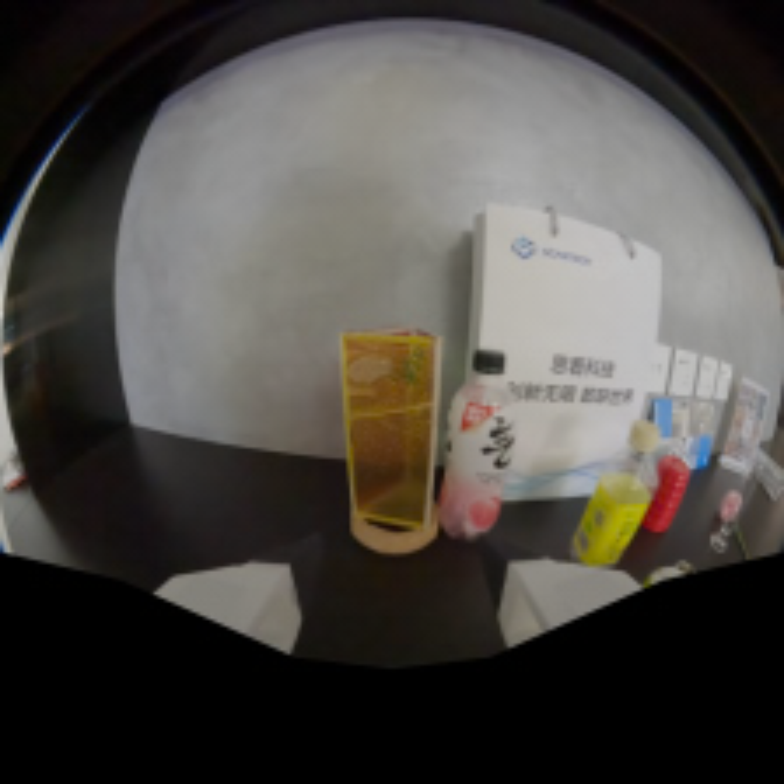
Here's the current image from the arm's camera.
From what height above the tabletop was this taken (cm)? 26.2 cm.
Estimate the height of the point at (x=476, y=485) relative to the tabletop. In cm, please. 8.5 cm.
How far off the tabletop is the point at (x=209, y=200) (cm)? 44.7 cm.
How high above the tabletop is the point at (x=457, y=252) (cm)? 31.7 cm.
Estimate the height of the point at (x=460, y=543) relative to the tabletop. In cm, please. 0.0 cm.
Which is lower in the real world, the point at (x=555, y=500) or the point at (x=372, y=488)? The point at (x=555, y=500).
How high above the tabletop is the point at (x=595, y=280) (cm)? 29.5 cm.
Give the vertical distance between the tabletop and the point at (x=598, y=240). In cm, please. 34.0 cm.
